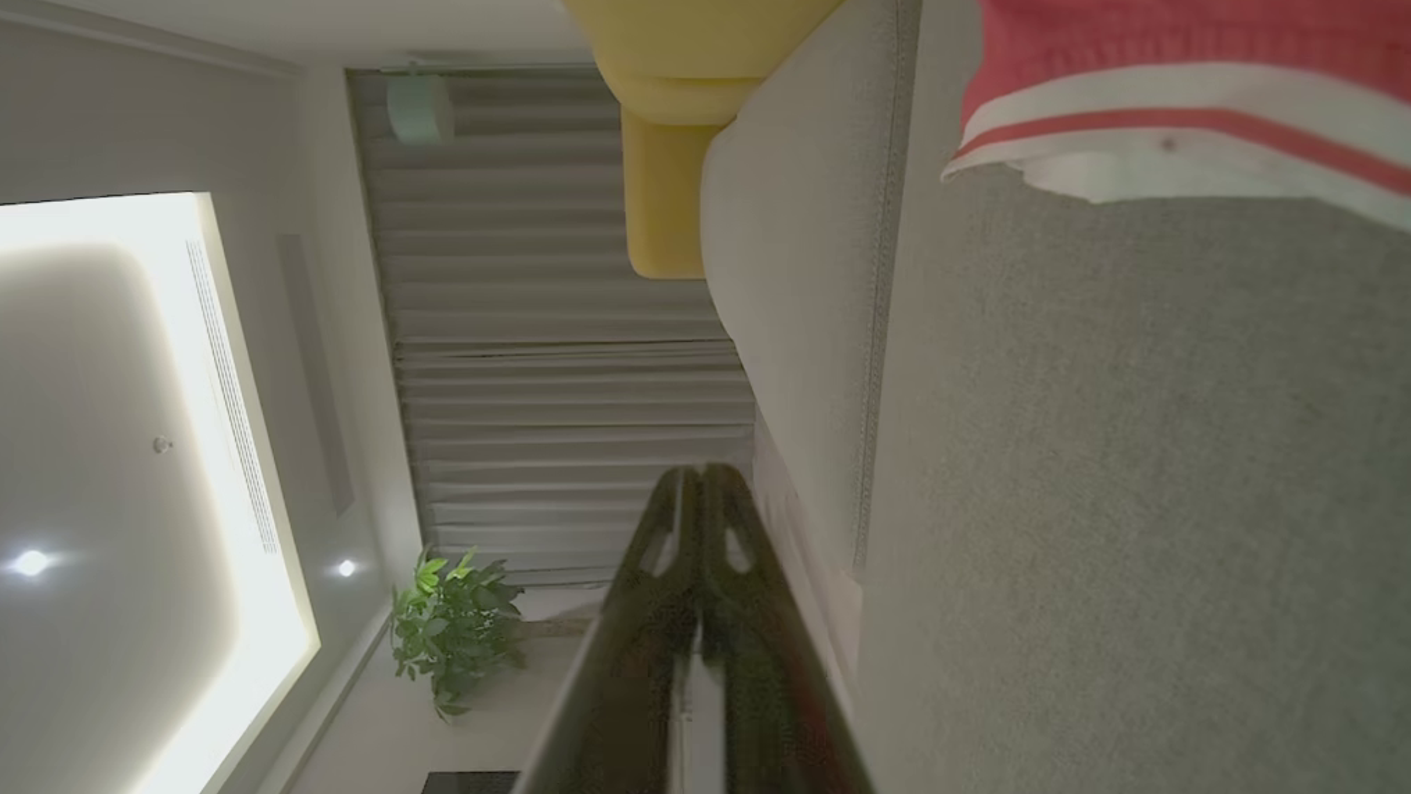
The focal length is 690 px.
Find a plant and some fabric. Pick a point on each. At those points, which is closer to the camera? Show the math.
Plant: pixel (453, 622), depth ≈ 346.9 cm
Fabric: pixel (800, 205), depth ≈ 69.1 cm
Comparison: 69.1 < 346.9
Closer to the camera: fabric
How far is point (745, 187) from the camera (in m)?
1.11
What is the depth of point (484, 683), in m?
3.58
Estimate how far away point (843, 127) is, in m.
0.56
